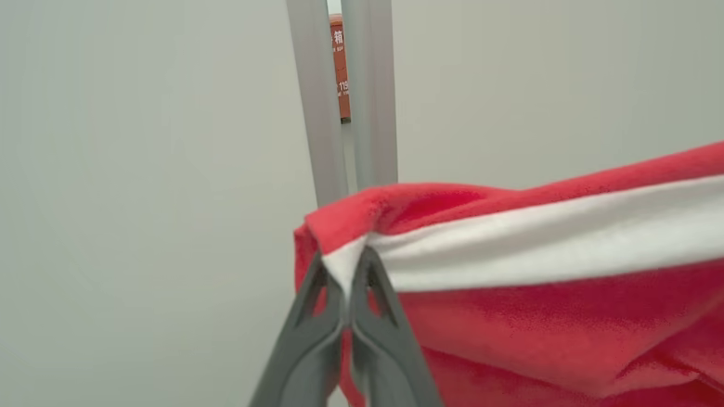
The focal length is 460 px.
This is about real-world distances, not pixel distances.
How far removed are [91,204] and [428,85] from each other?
289 mm

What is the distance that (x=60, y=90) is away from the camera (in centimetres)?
30.4

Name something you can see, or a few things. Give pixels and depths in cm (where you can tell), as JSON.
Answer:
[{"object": "white band", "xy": [619, 227]}, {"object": "red garment", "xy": [619, 334]}, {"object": "small orange sign", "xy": [338, 56], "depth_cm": 36.4}]

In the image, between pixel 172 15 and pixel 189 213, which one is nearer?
pixel 172 15

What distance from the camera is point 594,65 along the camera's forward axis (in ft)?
1.462

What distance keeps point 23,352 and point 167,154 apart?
0.217 meters

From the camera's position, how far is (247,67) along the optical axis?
13.49 inches

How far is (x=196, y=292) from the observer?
393 mm

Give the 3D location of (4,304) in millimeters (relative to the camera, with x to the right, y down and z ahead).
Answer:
(-290, 81, 338)

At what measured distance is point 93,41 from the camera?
11.84 inches

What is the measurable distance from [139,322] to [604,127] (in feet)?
1.595

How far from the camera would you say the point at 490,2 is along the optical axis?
1.274 ft

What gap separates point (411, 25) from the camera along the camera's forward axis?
37.3cm

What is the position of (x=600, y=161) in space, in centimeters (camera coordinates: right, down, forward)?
(24.7, -4.3, 49.2)

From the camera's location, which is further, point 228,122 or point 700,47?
point 700,47

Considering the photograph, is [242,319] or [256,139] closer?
[256,139]

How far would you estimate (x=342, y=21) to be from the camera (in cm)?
35.5

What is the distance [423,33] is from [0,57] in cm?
30.5
